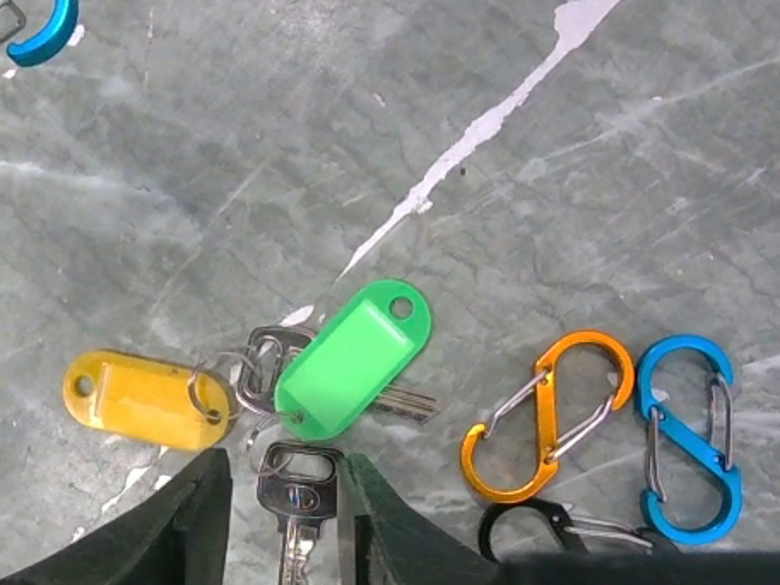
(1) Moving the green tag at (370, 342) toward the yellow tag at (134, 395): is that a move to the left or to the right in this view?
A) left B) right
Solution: A
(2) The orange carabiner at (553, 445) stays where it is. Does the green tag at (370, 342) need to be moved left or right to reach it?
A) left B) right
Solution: B
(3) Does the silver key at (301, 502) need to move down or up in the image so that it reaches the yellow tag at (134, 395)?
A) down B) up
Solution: B
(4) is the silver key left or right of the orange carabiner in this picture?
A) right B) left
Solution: B
